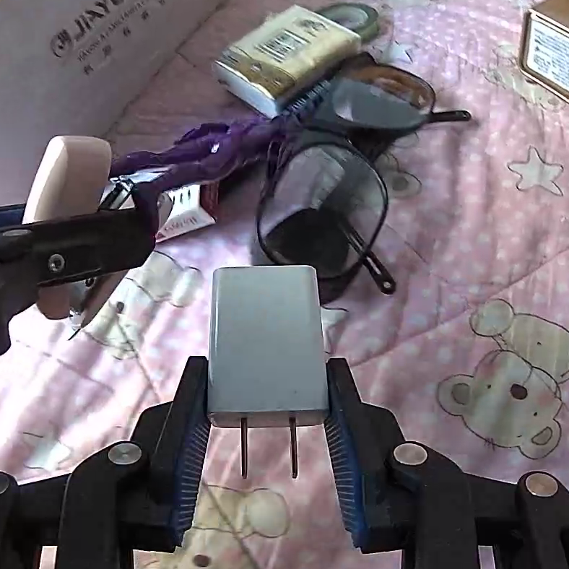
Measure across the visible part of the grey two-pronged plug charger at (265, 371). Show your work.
Physical size ≈ 3.0 cm
Edge pixels: (207, 371), (327, 371)
Size in the image = 327 − 207 = 120 px
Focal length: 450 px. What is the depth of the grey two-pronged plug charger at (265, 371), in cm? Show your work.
Depth = focal length × physical size ÷ size in the image = 450 × 3.0 ÷ 120 = 11.2 cm
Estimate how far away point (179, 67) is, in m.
0.30
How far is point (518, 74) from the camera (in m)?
0.22
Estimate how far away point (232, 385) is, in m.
0.11
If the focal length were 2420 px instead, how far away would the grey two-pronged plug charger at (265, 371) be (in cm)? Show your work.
Depth = focal length × physical size ÷ size in the image = 2420 × 3.0 ÷ 120 = 60.5 cm
